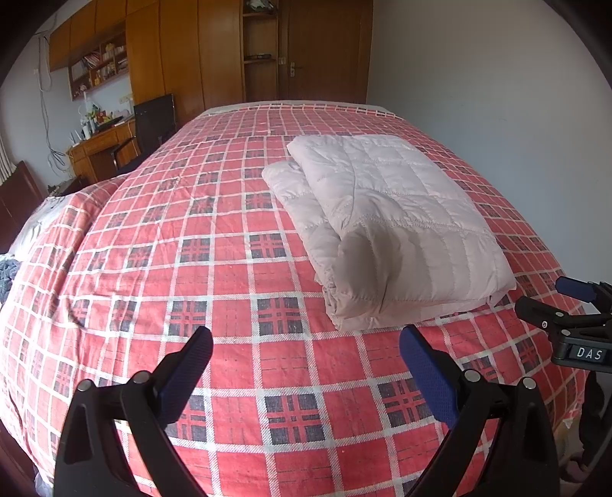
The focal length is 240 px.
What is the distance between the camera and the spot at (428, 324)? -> About 216 mm from the camera.
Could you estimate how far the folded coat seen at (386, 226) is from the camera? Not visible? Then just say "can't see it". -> I'd estimate 180 mm.
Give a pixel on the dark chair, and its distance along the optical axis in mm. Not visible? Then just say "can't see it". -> (152, 122), 1524 mm
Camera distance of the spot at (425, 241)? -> 179 mm, roughly.
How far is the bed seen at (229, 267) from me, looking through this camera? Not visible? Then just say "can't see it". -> Around 265 mm.
